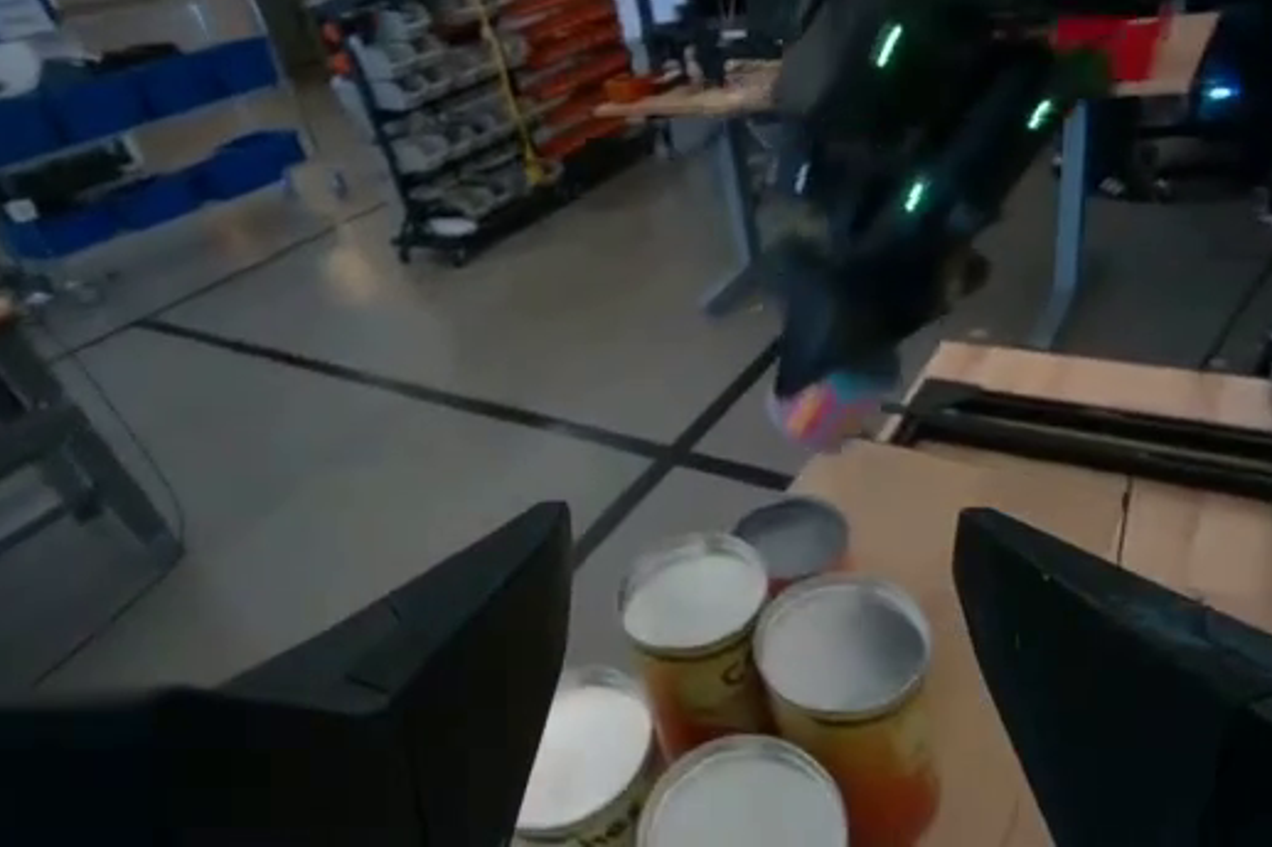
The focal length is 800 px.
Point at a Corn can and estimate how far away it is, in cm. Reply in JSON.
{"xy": [744, 796], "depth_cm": 26.5}
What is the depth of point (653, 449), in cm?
235.6
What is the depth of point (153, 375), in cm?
346.2
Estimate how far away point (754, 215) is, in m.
3.018
